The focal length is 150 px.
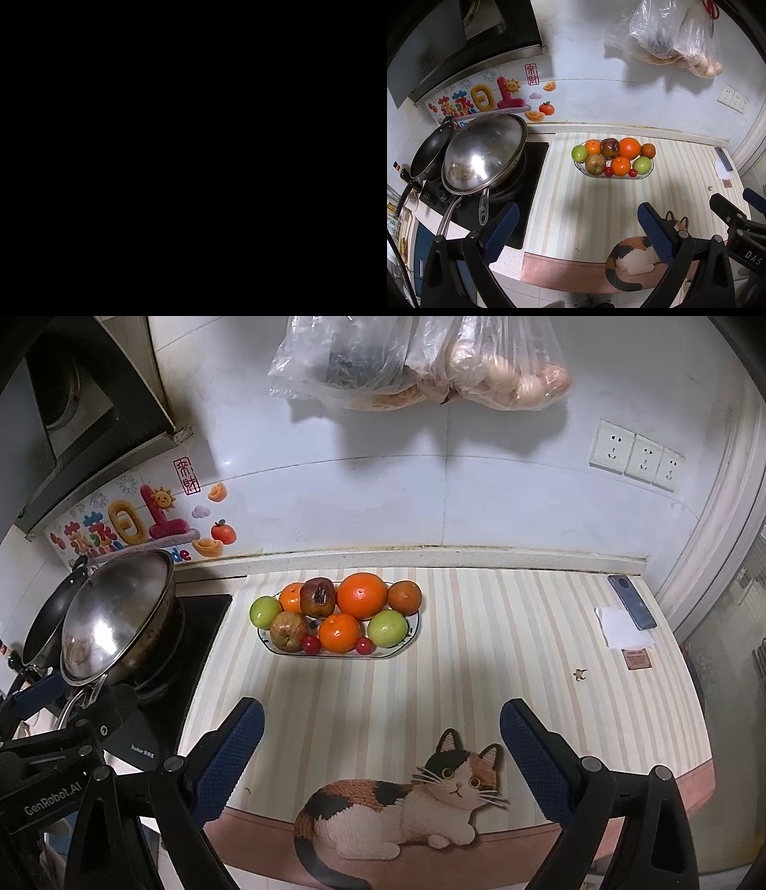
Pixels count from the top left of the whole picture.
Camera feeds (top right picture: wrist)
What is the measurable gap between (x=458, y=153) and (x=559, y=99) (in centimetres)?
37.9

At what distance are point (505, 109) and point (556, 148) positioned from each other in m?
0.283

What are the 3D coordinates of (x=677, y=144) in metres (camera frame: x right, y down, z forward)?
(0.448, -0.070, 0.534)

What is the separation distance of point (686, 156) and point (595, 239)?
1.637 feet

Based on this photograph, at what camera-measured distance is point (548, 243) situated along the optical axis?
0.340 metres

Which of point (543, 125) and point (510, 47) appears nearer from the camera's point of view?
point (510, 47)

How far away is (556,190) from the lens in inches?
17.38

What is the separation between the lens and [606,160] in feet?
1.612

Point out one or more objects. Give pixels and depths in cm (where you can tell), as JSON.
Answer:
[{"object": "black stovetop", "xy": [531, 187], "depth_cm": 44.5}, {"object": "domed steel lid", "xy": [487, 151], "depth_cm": 32.4}, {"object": "smaller black wok", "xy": [430, 154]}]

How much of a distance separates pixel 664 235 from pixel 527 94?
0.552 metres

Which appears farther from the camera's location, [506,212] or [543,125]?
[543,125]

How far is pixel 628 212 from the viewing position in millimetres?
383

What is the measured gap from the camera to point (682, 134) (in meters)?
0.524

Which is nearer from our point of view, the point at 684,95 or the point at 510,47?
the point at 510,47

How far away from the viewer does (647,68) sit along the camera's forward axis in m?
0.351

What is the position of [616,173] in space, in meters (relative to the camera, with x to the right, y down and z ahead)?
(0.118, 0.039, 0.428)

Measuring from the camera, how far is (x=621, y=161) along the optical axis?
425mm

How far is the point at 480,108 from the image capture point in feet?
1.709
